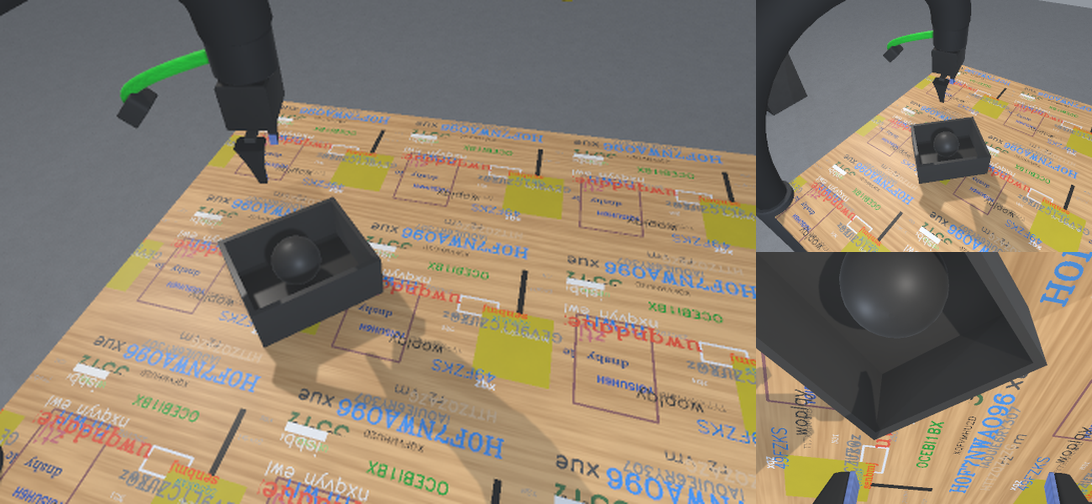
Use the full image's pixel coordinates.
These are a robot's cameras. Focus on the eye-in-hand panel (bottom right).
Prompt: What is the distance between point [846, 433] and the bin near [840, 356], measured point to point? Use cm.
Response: About 13.2 cm, straight-line.

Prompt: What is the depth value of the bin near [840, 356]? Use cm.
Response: It's roughly 30.1 cm from the lens.

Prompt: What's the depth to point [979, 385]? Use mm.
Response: Its depth is about 264 mm.

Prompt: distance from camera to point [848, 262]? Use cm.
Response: 22.2 cm from the camera.

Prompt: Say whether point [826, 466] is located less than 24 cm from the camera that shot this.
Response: No

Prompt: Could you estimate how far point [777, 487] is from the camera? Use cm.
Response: I'd estimate 48.1 cm.

